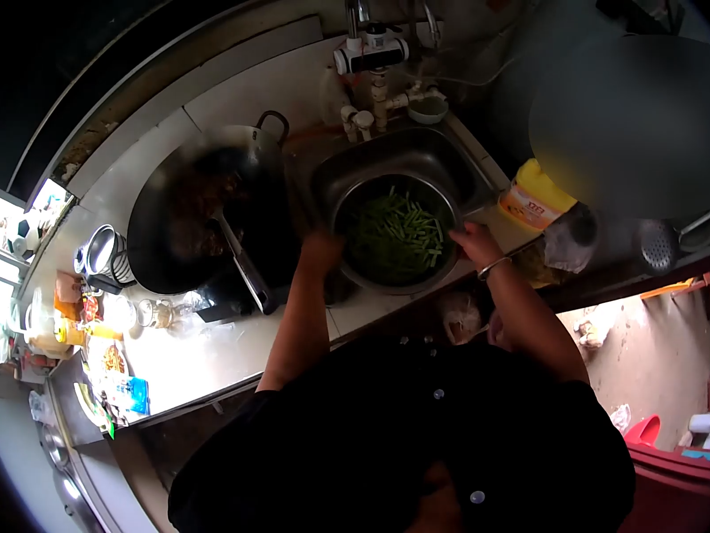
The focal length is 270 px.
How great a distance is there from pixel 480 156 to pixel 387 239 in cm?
44.0

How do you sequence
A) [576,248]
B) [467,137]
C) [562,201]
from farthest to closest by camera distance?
[467,137] > [576,248] > [562,201]

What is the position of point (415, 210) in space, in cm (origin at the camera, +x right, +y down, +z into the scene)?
(12.7, -11.9, 56.3)

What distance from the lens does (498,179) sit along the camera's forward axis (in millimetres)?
684

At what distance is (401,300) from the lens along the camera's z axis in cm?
62.1

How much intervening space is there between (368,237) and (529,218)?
1.306 feet

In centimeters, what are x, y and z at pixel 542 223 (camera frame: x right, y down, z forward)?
(46.2, -11.0, 55.7)

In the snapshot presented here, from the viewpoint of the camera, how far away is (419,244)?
0.55 metres

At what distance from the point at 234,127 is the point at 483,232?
0.55 m

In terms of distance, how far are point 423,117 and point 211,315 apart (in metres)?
0.79

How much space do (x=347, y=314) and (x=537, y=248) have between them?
584mm

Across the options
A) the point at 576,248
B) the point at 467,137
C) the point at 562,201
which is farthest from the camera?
the point at 467,137

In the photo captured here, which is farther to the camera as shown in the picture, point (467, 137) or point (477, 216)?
point (467, 137)

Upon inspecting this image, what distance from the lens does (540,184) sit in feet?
1.52

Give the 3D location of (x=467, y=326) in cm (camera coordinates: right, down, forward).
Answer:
(52.7, 28.4, 119.1)

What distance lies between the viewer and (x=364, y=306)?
617mm

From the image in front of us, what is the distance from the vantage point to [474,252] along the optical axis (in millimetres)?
422

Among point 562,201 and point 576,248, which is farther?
point 576,248

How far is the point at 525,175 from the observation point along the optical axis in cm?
48.1

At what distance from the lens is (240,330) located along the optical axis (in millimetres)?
626

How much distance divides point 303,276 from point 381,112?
52.2 cm

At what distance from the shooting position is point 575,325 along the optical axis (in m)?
1.25
